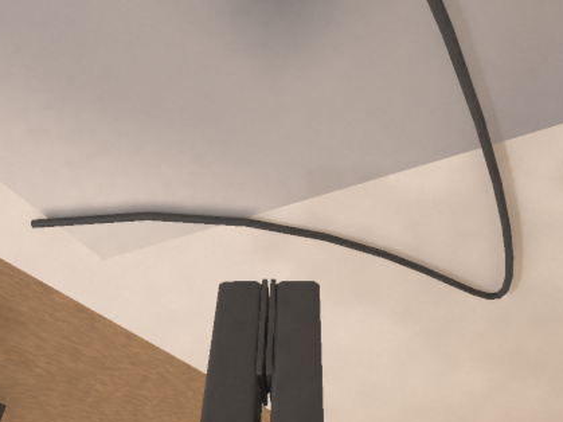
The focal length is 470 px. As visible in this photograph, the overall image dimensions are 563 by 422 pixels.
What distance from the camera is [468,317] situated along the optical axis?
0.306 m

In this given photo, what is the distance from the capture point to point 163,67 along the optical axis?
17.0 cm

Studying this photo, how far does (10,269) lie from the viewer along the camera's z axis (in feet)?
6.045

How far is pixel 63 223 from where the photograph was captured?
0.230 meters

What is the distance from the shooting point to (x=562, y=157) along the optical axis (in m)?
0.198

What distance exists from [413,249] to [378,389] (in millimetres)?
208

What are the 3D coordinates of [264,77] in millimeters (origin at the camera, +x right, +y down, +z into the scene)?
(-6, -49, 172)

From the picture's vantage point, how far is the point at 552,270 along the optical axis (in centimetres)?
26.3

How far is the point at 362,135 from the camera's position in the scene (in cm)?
19.1

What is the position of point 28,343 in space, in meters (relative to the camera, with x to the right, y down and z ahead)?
(-1.239, 0.652, 2.334)

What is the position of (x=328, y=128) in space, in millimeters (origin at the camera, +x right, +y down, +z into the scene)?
(19, -33, 188)

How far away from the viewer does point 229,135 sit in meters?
0.192

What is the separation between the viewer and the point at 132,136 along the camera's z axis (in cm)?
19.4
